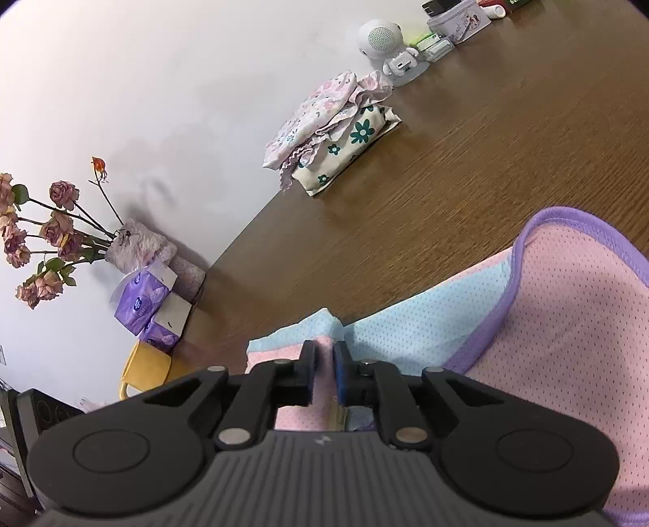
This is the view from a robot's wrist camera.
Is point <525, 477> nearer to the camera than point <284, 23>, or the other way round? Point <525, 477>.
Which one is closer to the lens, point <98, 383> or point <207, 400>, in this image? Point <207, 400>.
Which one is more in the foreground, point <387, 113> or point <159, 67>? Point <387, 113>.
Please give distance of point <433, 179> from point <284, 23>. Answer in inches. Around 18.8 in.
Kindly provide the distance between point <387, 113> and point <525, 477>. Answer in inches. Around 15.8 in.
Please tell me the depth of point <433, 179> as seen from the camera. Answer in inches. Around 9.1 in.
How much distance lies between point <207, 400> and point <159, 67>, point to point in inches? Around 26.6 in.
